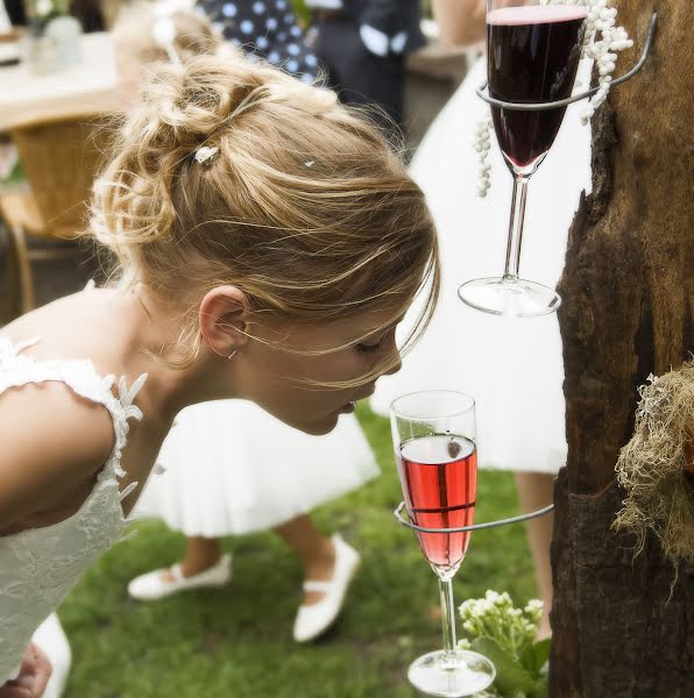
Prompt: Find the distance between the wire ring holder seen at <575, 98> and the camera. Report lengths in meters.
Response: roughly 1.05 meters

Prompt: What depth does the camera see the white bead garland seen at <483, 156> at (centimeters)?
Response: roughly 114 centimeters

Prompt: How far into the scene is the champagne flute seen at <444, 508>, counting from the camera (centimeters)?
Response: roughly 116 centimeters

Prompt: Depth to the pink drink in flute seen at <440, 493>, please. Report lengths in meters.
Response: roughly 1.15 meters

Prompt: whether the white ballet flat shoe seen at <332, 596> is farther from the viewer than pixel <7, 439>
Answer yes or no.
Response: yes

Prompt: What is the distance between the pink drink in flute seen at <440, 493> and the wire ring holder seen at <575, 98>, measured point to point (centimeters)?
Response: roughly 29 centimeters

